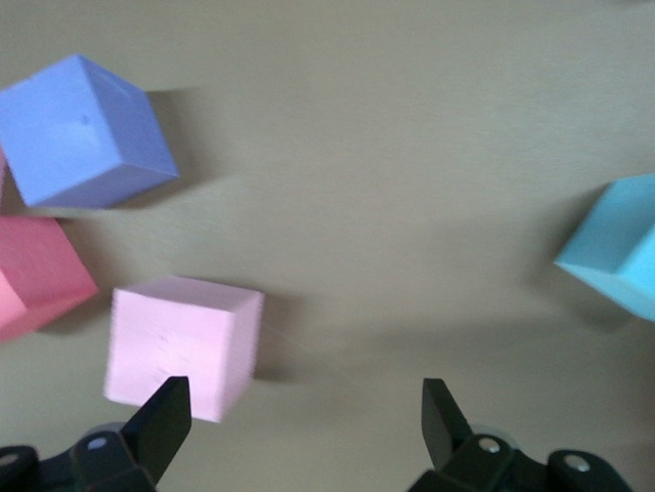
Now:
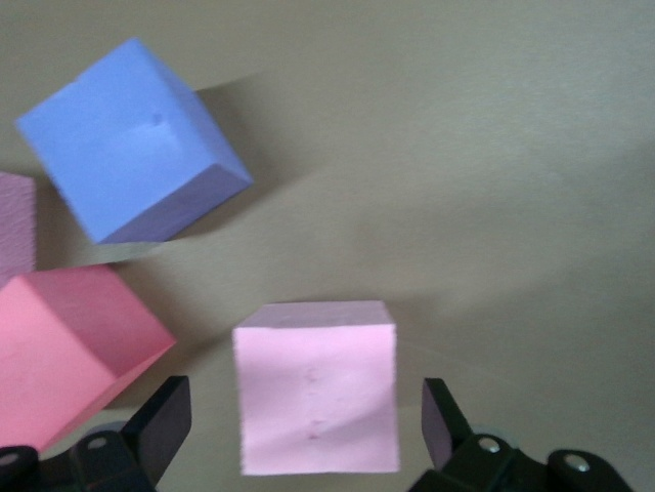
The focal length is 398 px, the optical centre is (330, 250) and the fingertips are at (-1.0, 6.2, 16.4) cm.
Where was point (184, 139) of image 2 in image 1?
[103, 141]
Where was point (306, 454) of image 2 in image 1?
[149, 392]
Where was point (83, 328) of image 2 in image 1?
[11, 267]
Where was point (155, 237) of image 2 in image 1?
[91, 205]
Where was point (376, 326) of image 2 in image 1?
[217, 310]
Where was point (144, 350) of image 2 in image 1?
[65, 292]
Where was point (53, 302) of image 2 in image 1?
out of view
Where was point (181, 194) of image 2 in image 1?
[97, 180]
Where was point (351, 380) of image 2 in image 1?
[193, 346]
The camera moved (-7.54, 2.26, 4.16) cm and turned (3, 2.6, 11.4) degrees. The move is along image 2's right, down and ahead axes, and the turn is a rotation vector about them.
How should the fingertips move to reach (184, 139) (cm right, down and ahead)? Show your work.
Match in image 1: (103, 141)
Lens distortion: small
Corrected for the turn = (103, 141) rotated by (-3, -2.6, -11.4) degrees = (65, 210)
Disparity in x = 65 - 184 = -119 px
Pixels from centre = 65 - 330 = -265 px
Depth = (focal length * move right - pixels from centre * move ahead) / disparity = (398 * (-7.54) - (-265) * 4.16) / (-119) = (-3000.92 - (-1102.4)) / (-119) = -1898.52 / (-119) = 16.0 cm
Right of the camera = (x - centre x) * depth / focal length = (184 - 330) * 16.0 / 398 = -5.9 cm
Down from the camera = (y - centre y) * depth / focal length = (139 - 250) * 16.0 / 398 = -4.5 cm
Offset = (right, down, depth) - fingertips = (-5.9, -4.5, 16.0) - (-1.0, 6.2, 16.4) = (-4.9, -10.7, -0.4) cm
Would the fingertips close on that exact spot? no
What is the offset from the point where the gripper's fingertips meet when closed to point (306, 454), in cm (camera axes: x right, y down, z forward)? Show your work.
Match in image 1: (149, 392)
Lens distortion: small
Corrected for the turn = (149, 392) rotated by (-3, -2.6, -11.4) degrees = (158, 456)
Disparity in x = 158 - 306 = -148 px
Pixels from centre = 158 - 330 = -172 px
Depth = (focal length * move right - pixels from centre * move ahead) / disparity = (398 * (-7.54) - (-172) * 4.16) / (-148) = (-3000.92 - (-715.52)) / (-148) = -2285.4 / (-148) = 15.4 cm
Right of the camera = (x - centre x) * depth / focal length = (306 - 330) * 15.4 / 398 = -0.9 cm
Down from the camera = (y - centre y) * depth / focal length = (454 - 250) * 15.4 / 398 = 7.9 cm
Offset = (right, down, depth) - fingertips = (-0.9, 7.9, 15.4) - (-1.0, 6.2, 16.4) = (0.1, 1.7, -1.0) cm
Would the fingertips close on that exact spot? maybe
